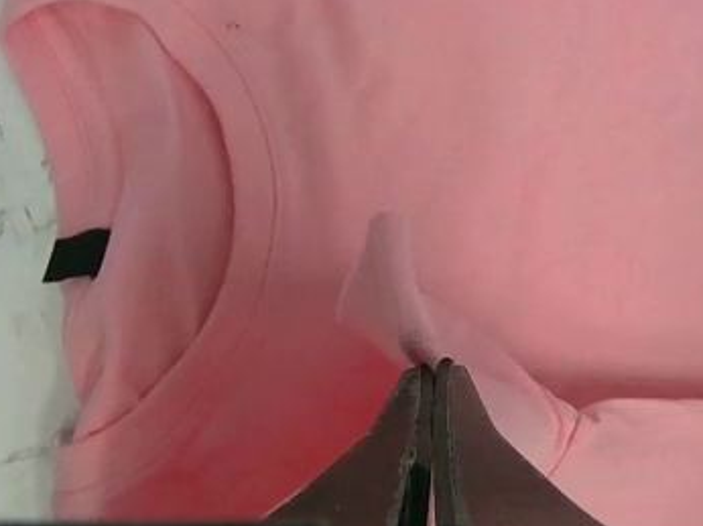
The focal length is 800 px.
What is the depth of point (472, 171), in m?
0.325
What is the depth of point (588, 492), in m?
0.352
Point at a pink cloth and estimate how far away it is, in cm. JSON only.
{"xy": [689, 151], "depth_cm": 37.5}
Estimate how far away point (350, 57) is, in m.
0.298
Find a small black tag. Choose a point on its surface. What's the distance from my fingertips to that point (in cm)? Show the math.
Where the fingertips would meet: pixel (433, 387), depth ~ 14.9 cm
Small black tag: pixel (76, 254), depth ~ 25.9 cm
Ahead = object depth - fingertip depth = 25.9 - 14.9 = 11.0 cm
Right of the fingertips ~ -11.8 cm
Down from the fingertips ~ -2.9 cm
Straight-line distance = sqrt(ahead**2 + right**2 + down**2) = sqrt(11.0**2 + (-11.8)**2 + (-2.9)**2) = 16.4 cm
